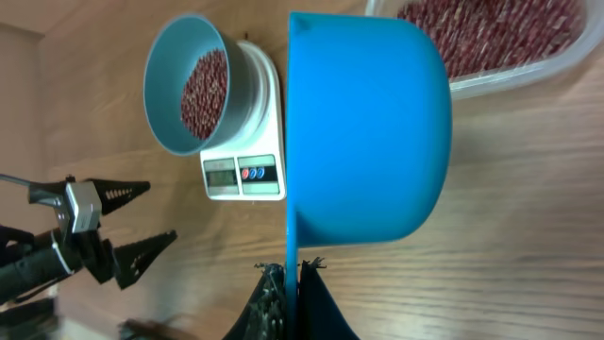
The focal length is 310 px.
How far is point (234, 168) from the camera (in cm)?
44.2
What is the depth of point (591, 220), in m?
0.248
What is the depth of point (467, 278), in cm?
29.9
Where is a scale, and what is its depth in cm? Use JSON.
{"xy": [242, 163], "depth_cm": 43.2}
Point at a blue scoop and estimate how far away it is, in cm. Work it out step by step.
Position in the image: (368, 143)
Edges: (287, 162), (447, 162)
Size in pixels = 447 − 287 = 160 px
Actual size ≈ 4.6 cm
Distance from the camera = focal length × actual size ÷ size in pixels = 310 × 4.6 ÷ 160 = 8.9 cm
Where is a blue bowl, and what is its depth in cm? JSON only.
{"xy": [190, 37], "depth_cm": 39.7}
